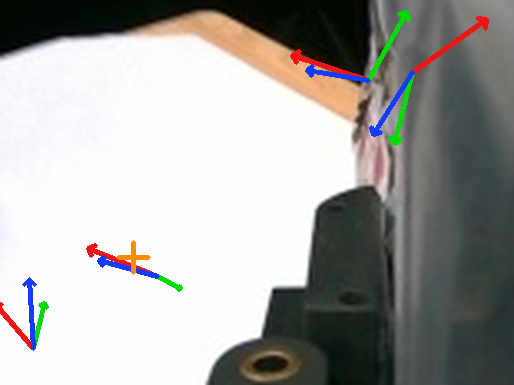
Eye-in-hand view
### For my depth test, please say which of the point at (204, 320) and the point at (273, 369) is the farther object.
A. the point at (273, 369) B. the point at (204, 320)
B.

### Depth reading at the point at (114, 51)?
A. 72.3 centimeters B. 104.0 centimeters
A.

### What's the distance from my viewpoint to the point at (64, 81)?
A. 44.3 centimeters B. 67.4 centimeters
B.

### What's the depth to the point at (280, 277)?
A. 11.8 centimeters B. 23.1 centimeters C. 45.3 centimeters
C.

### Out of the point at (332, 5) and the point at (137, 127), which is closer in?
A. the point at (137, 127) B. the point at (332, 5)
A.

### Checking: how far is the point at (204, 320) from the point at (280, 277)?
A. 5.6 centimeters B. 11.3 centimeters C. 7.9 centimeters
A.

